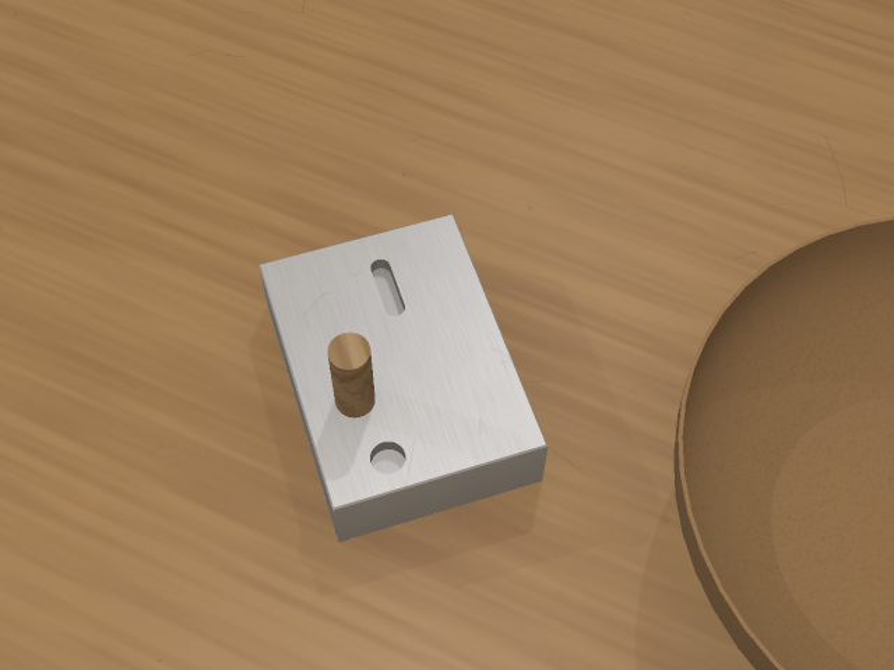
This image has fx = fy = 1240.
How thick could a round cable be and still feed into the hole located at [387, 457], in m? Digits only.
0.009

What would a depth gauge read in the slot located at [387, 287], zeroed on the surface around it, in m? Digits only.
0.005

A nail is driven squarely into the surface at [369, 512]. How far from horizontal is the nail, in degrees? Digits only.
0

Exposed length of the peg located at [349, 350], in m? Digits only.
0.026

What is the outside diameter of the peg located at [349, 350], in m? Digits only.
0.011

